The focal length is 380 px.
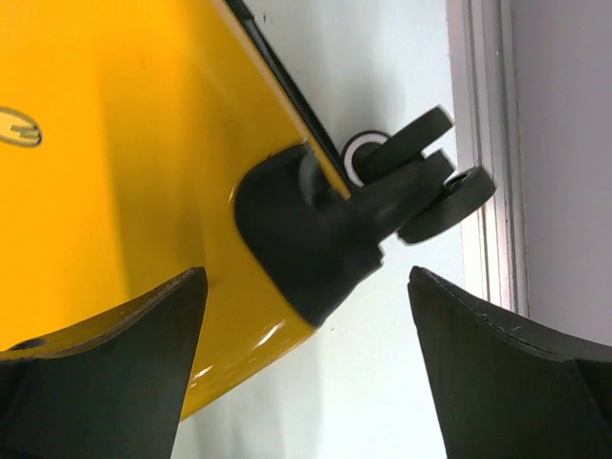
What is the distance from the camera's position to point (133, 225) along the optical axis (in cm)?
16.4

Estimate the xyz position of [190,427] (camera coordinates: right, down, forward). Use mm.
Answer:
(-133, 229, 419)

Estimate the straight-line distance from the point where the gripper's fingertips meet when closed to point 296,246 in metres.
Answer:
0.013

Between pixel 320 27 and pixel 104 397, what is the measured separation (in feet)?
1.217

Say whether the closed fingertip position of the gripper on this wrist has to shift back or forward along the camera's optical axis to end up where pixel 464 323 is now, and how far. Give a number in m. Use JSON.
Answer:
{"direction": "back", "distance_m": 0.052}

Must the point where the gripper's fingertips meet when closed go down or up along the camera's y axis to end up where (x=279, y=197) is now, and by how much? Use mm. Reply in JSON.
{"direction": "up", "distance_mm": 28}

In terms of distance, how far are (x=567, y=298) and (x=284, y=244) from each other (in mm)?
324

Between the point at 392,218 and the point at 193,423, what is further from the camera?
the point at 193,423

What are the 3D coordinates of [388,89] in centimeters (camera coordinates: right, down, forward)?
(7.7, -13.1, 36.7)

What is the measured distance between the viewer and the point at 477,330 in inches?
3.49

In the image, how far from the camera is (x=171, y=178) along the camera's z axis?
0.162 metres

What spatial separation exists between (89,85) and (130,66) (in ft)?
0.064

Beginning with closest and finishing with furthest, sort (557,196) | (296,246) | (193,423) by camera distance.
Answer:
(296,246)
(557,196)
(193,423)

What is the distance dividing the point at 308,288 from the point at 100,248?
9.3cm

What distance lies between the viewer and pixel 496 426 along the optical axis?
0.263 feet

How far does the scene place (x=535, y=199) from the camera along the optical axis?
382 millimetres

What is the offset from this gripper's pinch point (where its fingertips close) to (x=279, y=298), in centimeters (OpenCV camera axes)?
(-1.1, 1.5, 1.2)

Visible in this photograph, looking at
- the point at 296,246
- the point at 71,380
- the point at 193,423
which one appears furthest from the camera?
the point at 193,423

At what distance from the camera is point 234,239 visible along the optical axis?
0.162 metres

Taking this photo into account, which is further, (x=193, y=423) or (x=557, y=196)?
(x=193, y=423)

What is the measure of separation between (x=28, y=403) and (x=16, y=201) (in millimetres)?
144

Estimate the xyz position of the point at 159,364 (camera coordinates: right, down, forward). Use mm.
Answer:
(-41, 39, 103)

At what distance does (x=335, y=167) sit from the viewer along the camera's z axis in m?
0.236

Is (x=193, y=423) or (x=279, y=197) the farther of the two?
(x=193, y=423)

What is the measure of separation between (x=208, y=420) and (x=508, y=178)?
1.363 ft

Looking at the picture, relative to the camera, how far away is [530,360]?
6.7 centimetres

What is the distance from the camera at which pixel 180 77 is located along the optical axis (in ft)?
0.524
